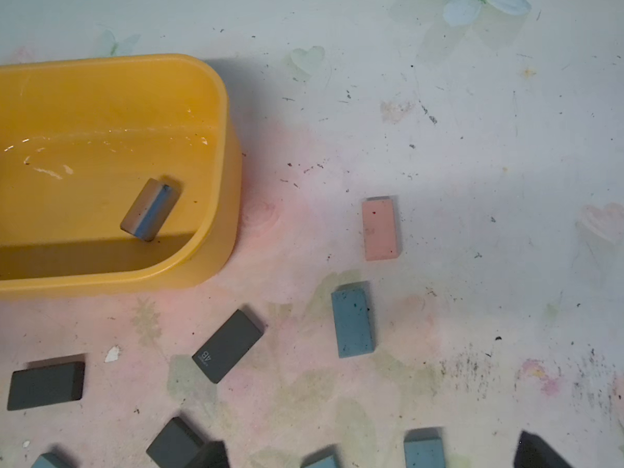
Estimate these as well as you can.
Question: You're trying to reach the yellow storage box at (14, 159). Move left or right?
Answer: left

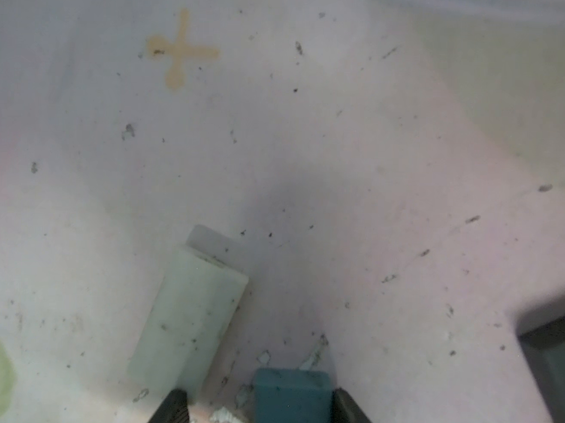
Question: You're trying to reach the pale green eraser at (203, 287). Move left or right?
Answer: left

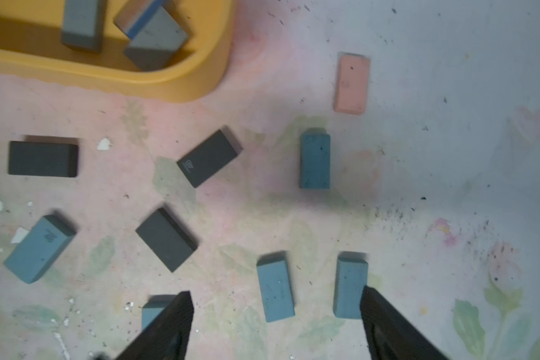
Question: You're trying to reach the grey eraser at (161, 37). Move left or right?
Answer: left

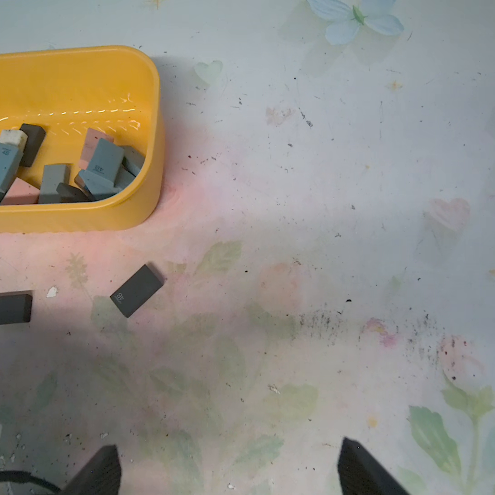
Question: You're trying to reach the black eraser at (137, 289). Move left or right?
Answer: left

